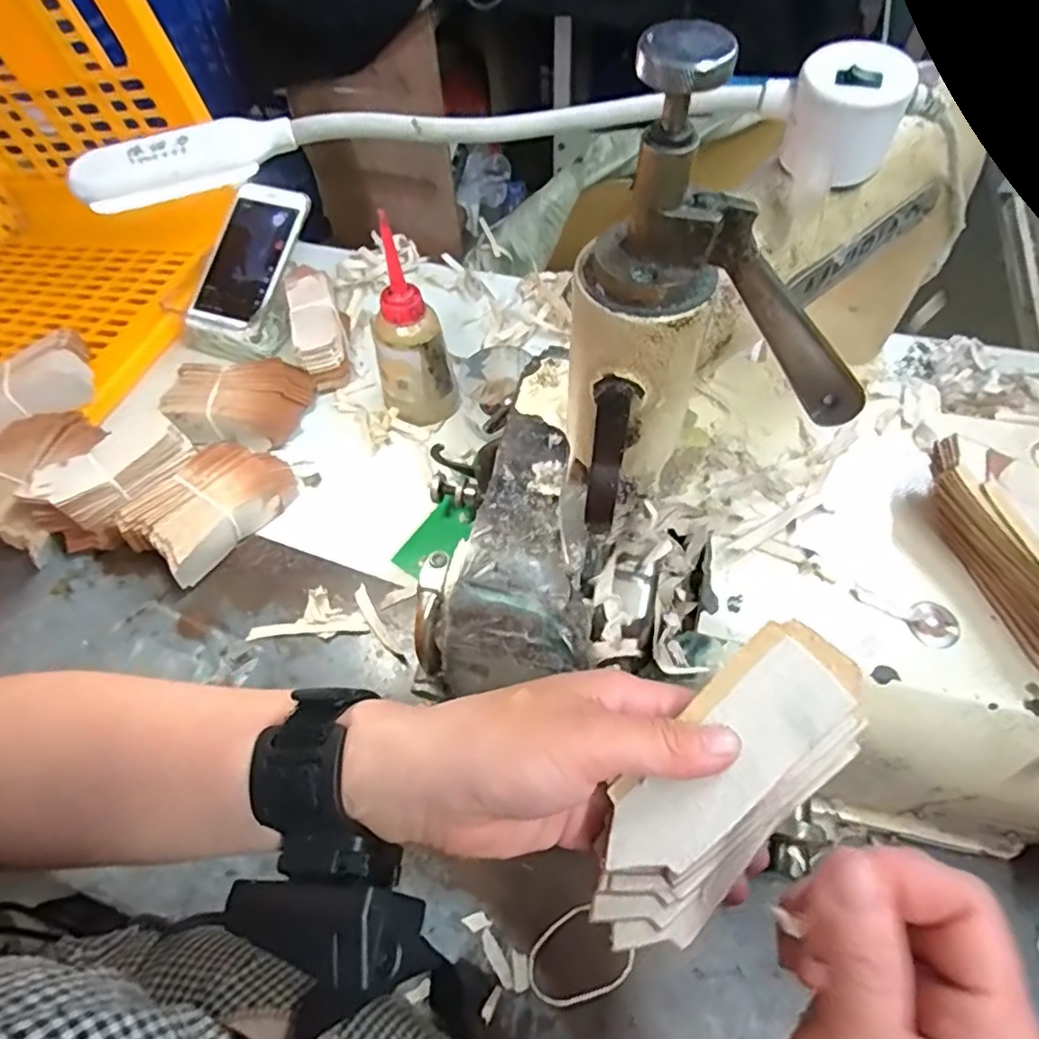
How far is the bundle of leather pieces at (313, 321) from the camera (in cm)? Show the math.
Edge pixels: (298, 267), (334, 389)
Real span ≈ 11.8 cm
Apparent span = √((334 - 298)² + (389 - 267)²) = 127 px
Focal length ≈ 630 px
Depth = focal length · real span / apparent span = 630 · 11.8 / 127 = 58.5 cm
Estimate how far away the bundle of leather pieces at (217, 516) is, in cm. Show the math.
Edge pixels: (154, 552), (270, 453)
Real span ≈ 12.1 cm
Apparent span = √((270 - 154)² + (552 - 453)²) = 153 px
Depth = focal length · real span / apparent span = 630 · 12.1 / 153 = 49.8 cm
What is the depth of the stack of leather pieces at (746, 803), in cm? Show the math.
Edge pixels: (840, 650), (599, 923)
Real span ≈ 13.0 cm
Apparent span = √((840 - 599)² + (923 - 650)²) = 364 px
Depth = focal length · real span / apparent span = 630 · 13.0 / 364 = 22.5 cm
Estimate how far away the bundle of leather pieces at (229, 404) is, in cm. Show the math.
Edge pixels: (159, 402), (313, 402)
Real span ≈ 13.6 cm
Apparent span = 313 - 159 = 154 px
Depth = focal length · real span / apparent span = 630 · 13.6 / 154 = 55.6 cm
